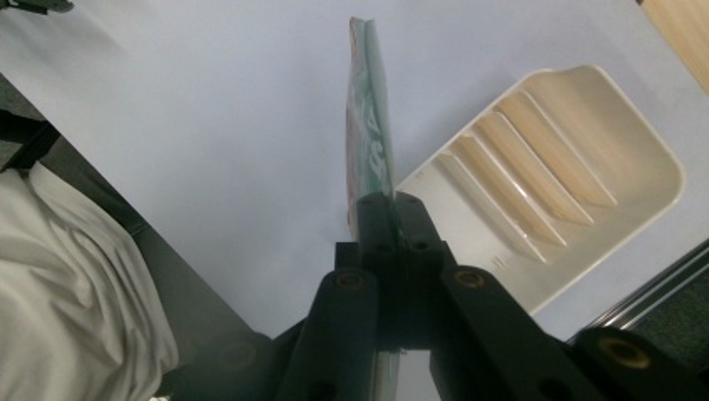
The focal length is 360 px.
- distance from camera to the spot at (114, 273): 18.7 inches
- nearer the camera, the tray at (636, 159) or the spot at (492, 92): the tray at (636, 159)
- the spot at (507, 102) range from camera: 12.4 inches
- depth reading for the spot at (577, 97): 11.7 inches
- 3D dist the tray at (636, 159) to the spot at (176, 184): 16.8 inches
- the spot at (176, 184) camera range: 15.0 inches
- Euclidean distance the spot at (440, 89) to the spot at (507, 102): 2.6 inches
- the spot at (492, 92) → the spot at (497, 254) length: 6.3 inches
